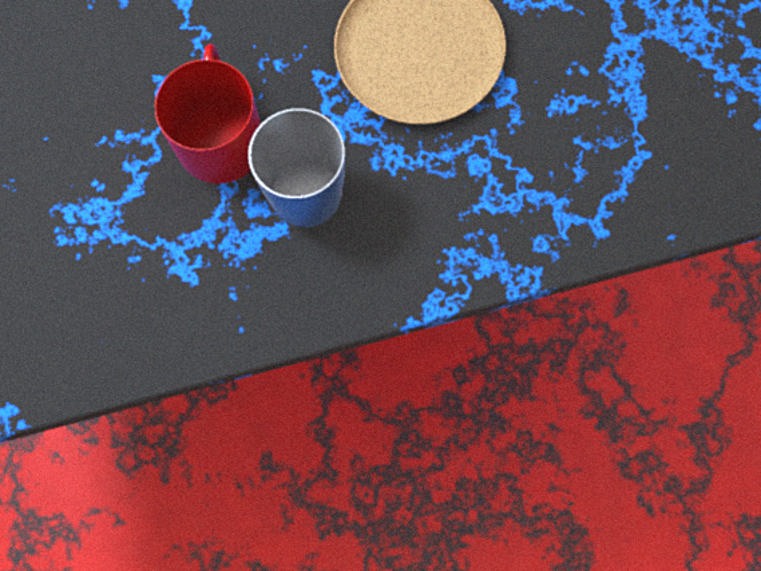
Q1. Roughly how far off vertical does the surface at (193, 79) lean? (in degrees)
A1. Approx. 1°

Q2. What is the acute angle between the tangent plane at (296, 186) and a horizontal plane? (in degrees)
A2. Approx. 0°

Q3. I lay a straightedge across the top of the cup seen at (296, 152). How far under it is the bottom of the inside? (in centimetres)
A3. Approx. 10.9 centimeters

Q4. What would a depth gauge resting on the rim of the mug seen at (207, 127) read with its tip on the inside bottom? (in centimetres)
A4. Approx. 9.0 centimeters

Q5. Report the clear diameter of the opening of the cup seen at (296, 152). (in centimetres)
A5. Approx. 9.0 centimeters

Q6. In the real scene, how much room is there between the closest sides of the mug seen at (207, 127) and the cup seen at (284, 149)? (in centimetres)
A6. Approx. 1.9 centimeters

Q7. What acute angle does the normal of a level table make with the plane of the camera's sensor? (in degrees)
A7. Approx. 75°

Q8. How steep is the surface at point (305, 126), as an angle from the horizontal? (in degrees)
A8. Approx. 87°

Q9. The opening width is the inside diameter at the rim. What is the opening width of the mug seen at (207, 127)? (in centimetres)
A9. Approx. 9.8 centimeters

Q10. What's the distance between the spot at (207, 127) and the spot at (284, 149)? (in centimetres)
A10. Approx. 10.7 centimeters

